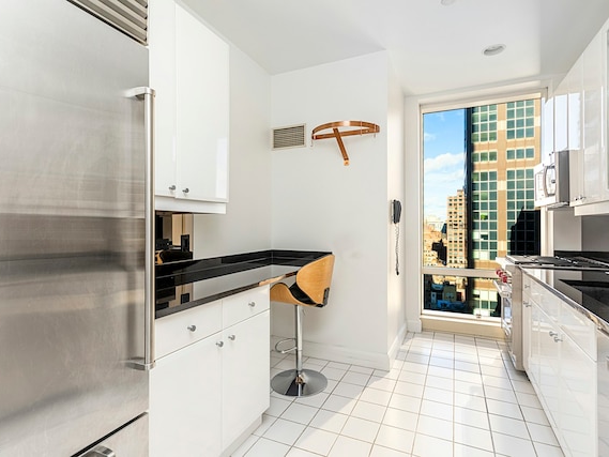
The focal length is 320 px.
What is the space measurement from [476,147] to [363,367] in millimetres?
2763

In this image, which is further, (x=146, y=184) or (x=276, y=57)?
(x=276, y=57)

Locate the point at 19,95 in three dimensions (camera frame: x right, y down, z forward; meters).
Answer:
(-0.69, -0.32, 0.78)

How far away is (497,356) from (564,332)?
169 cm

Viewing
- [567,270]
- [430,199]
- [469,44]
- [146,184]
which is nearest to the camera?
[146,184]

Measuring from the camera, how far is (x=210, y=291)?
5.22ft

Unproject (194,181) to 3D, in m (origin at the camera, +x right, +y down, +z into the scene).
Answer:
(-0.63, -0.27, 1.85)

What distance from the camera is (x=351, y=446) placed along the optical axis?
1.83 metres

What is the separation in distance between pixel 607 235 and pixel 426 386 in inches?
81.5

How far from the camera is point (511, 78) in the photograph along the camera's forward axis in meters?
3.33

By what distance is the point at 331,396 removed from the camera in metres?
2.37

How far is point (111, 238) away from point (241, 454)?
146cm

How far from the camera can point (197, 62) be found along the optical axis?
1.84 meters

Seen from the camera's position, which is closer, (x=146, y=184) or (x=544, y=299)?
(x=146, y=184)

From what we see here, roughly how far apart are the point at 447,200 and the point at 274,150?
2146mm

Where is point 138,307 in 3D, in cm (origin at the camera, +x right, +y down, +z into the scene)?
(-55, 26, 107)

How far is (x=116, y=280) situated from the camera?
1.01m

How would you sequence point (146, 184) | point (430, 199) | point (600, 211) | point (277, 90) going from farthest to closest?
point (430, 199) > point (277, 90) > point (600, 211) > point (146, 184)

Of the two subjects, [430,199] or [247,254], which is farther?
[430,199]

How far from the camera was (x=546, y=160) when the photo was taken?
9.08ft

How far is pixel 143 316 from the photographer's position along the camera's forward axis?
3.58 ft

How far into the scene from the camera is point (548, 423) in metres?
2.03

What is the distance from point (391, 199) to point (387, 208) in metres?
0.21
